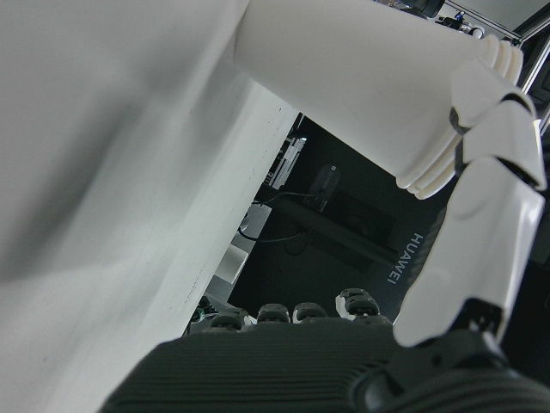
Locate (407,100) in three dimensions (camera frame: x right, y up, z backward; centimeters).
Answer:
(5.6, 4.6, -16.9)

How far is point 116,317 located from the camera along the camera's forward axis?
234 millimetres

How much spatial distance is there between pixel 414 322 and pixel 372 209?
68.8 cm

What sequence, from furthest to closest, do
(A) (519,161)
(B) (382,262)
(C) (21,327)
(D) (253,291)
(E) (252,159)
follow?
(D) (253,291) → (B) (382,262) → (E) (252,159) → (C) (21,327) → (A) (519,161)

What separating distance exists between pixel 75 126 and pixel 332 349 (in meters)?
0.088

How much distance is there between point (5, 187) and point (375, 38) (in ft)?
0.487

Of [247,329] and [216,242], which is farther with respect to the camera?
[216,242]

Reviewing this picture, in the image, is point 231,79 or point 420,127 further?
point 231,79

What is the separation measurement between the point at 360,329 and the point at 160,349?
4.6 cm

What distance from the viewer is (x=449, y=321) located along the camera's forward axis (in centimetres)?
7.4

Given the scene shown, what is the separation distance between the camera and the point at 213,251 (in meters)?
0.469

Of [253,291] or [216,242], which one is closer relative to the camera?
[216,242]

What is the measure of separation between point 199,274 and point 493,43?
1.218ft

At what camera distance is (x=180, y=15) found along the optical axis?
131 millimetres

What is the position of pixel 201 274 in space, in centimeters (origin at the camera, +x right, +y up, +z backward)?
(-8.9, -7.8, -47.4)

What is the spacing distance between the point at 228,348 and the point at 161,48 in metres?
0.097

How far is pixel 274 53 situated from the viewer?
0.610ft

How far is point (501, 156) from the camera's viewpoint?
8.3 centimetres

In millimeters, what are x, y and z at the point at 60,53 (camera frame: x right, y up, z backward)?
(-49, 35, -90)

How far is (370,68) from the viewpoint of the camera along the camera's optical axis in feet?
0.562

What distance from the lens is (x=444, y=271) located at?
7.9 cm

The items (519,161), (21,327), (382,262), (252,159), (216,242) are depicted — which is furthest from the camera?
(382,262)

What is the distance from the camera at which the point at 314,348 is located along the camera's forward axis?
8.8 cm
